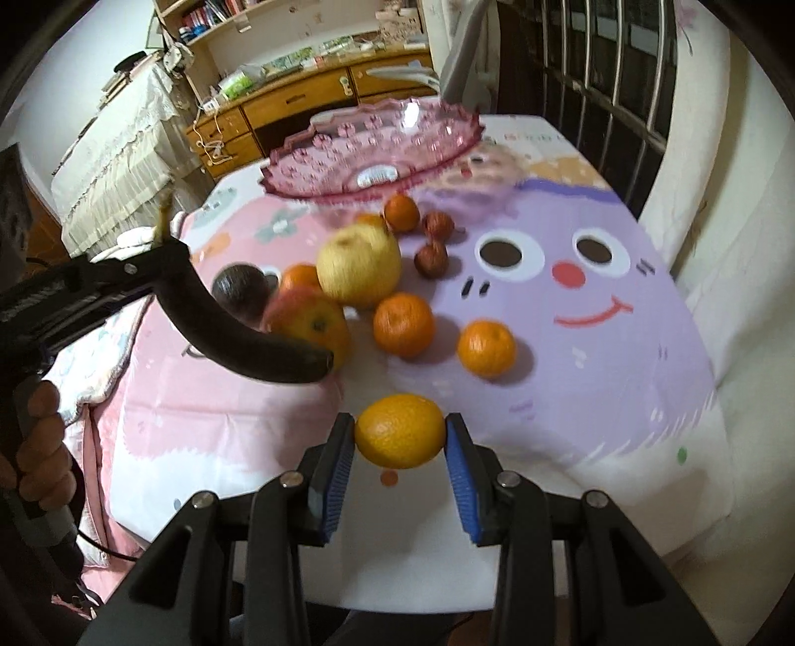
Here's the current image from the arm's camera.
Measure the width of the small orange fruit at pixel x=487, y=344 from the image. Around 41 millimetres.
